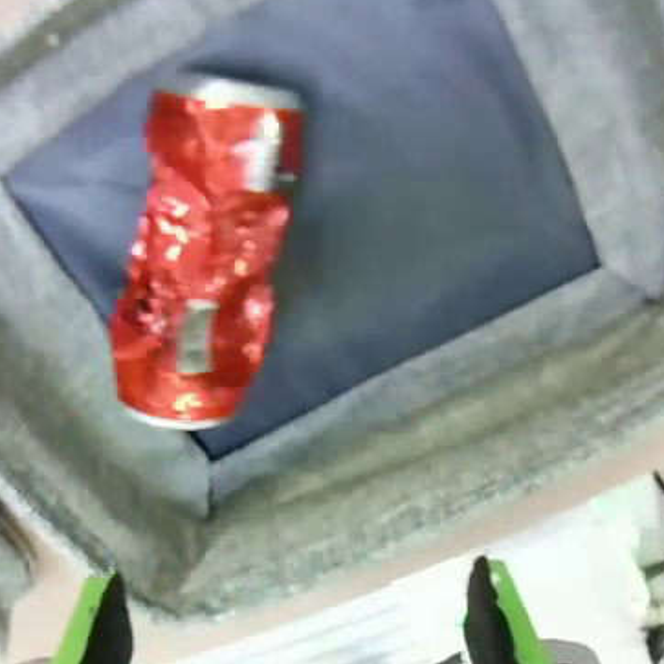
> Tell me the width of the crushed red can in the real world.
about 0.049 m
